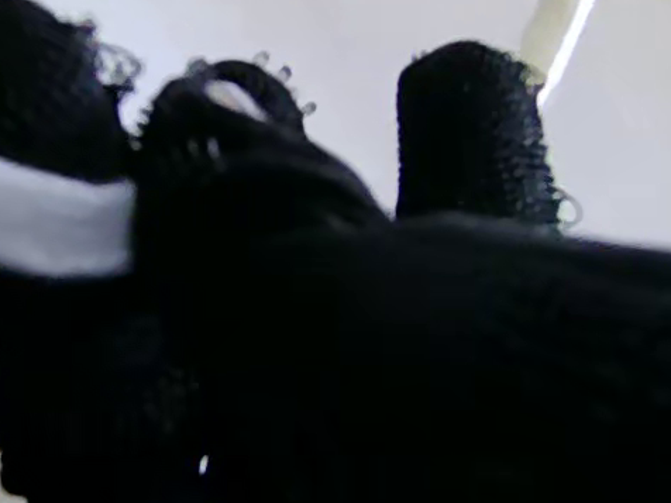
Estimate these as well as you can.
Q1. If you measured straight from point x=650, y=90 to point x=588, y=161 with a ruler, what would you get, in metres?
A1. 0.052 metres

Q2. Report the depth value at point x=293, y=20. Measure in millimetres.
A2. 419 millimetres

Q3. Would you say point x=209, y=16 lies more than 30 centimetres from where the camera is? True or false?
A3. true

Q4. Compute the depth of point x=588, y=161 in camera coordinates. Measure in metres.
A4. 0.433 metres

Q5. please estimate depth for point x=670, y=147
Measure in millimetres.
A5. 439 millimetres

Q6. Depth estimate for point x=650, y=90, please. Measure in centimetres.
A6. 43.9 centimetres

